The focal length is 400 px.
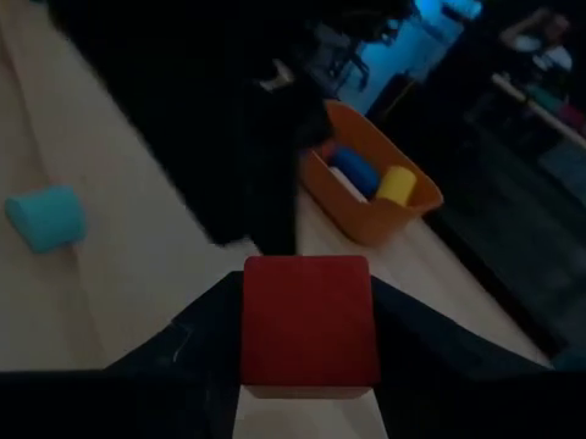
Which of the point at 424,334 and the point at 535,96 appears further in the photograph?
the point at 535,96

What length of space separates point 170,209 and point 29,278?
0.347 ft

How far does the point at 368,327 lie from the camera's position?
0.086m

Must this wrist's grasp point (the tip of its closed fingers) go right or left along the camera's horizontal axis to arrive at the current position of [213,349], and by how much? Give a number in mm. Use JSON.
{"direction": "left", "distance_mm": 17}

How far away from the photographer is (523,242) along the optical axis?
2.503 meters

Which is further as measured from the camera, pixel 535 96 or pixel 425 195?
pixel 535 96

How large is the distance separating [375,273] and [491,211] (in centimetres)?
253.7

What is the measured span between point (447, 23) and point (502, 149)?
103.6 centimetres

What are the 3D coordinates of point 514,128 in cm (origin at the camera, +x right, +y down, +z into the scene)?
(138.0, -56.7, 256.0)

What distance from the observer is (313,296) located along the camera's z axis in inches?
3.49

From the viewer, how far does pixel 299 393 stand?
94mm

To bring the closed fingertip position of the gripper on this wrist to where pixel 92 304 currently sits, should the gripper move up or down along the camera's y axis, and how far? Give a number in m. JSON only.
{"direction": "down", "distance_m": 0.026}

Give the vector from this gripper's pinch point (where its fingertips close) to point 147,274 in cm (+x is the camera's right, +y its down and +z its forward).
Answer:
(-9.2, 1.4, 12.6)

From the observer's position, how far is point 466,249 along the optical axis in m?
0.454

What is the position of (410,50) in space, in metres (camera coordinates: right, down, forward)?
(0.896, -1.293, 3.097)

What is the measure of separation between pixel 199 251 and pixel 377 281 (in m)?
0.189

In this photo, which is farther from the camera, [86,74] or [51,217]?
[86,74]

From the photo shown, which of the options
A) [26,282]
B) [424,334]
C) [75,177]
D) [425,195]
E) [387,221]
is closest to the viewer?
[424,334]

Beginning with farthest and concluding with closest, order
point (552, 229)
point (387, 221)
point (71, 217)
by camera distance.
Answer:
point (552, 229), point (387, 221), point (71, 217)

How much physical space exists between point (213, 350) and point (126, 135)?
0.292 meters

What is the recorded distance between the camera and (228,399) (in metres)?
0.081

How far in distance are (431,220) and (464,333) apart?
0.428 meters

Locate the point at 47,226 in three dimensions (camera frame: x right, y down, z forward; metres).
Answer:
(-0.135, 0.004, 0.208)

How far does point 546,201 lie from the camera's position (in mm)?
2456

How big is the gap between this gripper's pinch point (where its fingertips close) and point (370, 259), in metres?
0.267

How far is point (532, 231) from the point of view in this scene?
2.483 m

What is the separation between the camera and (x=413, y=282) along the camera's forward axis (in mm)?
375
